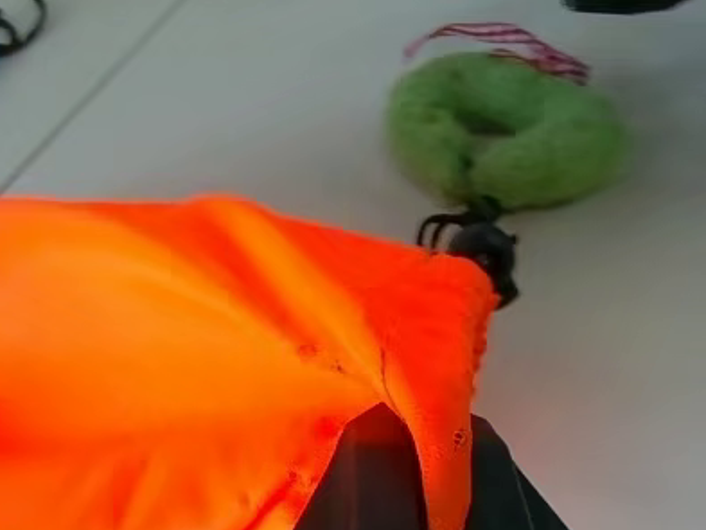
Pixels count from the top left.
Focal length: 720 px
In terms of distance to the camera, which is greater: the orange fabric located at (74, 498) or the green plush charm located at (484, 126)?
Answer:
The green plush charm.
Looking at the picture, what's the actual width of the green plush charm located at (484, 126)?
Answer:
About 3.2 inches.
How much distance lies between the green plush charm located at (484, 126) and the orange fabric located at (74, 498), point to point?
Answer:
About 7.3 inches.
